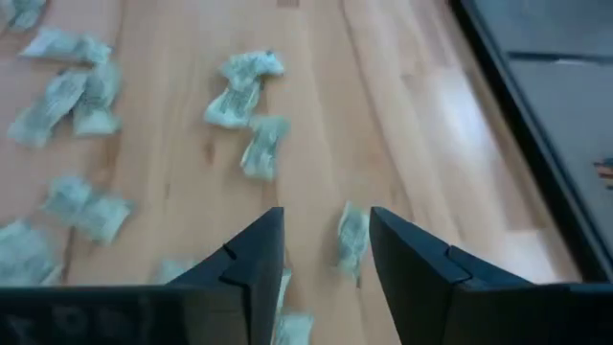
Please identify which of the point at x=294, y=207 and the point at x=427, y=270 is nearest the camera.
the point at x=427, y=270
distance the point at x=294, y=207 and the point at x=333, y=232
3.3 cm
I need to know which of the point at x=247, y=110 and the point at x=247, y=312 is farther from the camera.
the point at x=247, y=110
